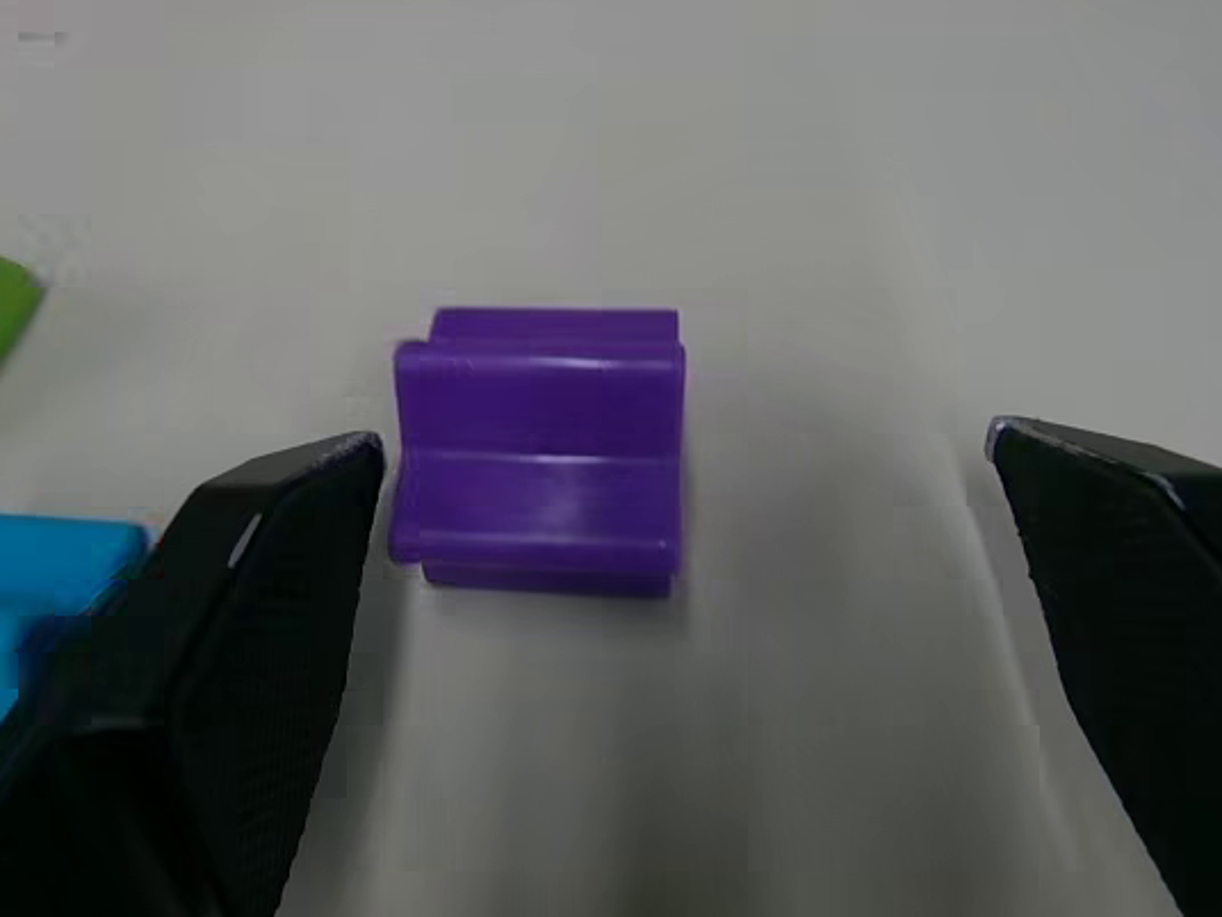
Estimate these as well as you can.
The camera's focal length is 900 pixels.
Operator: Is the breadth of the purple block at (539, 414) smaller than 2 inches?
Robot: Yes.
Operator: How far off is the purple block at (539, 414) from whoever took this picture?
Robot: I'd estimate 0.091 metres.
